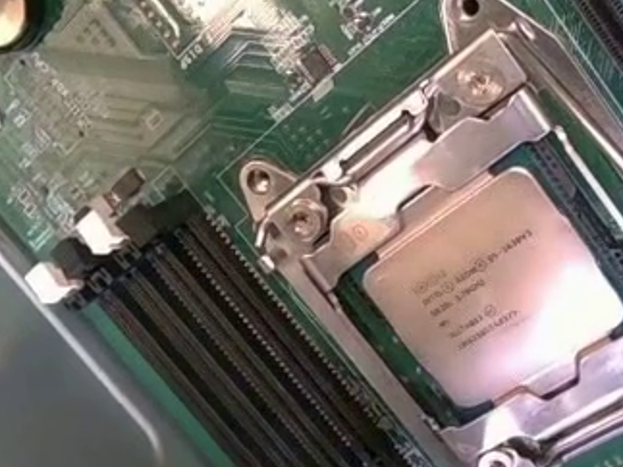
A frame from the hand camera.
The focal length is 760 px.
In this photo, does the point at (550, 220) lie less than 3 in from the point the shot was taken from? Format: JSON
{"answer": false}

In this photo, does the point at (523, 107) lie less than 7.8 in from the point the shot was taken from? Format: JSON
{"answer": true}

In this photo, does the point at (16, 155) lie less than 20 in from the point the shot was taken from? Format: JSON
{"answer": true}

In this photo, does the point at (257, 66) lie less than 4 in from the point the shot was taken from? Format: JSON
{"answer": false}

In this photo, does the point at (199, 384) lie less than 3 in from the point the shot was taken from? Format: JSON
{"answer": false}

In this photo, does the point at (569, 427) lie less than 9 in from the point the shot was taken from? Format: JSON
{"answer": true}

